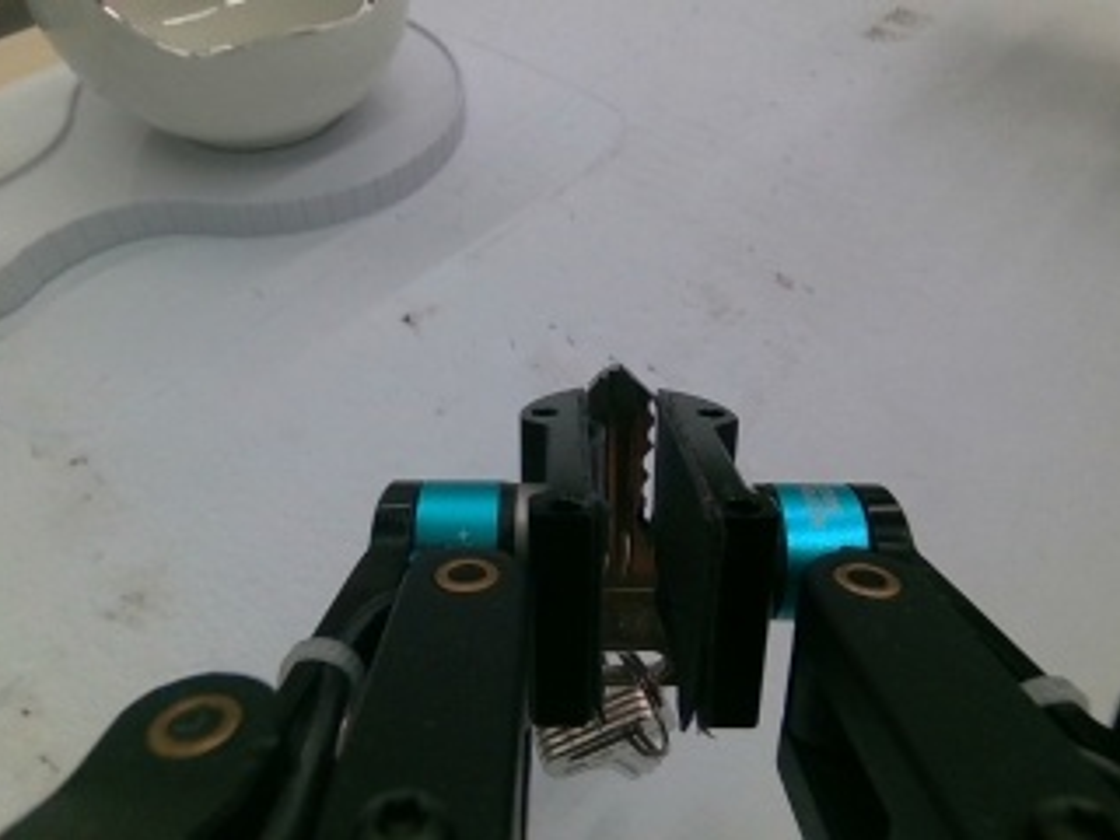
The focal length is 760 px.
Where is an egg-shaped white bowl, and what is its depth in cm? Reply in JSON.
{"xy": [236, 75], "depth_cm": 25.4}
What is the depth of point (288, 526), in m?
0.223
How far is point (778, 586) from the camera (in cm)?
8.1
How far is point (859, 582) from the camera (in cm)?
7.2
